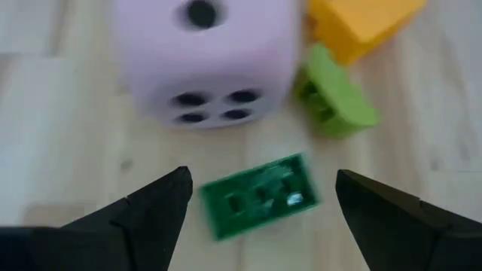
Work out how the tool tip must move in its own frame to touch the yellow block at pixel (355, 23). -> Right by 6.6 centimeters, up by 7.0 centimeters, forward by 8.4 centimeters.
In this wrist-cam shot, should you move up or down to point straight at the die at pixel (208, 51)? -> Up.
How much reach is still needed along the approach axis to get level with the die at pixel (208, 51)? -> ~0.5 centimeters.
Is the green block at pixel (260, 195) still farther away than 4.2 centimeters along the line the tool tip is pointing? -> No.
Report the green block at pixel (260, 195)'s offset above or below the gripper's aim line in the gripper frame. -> Down by 2.4 centimeters.
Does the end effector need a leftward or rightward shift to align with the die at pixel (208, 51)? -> Left.
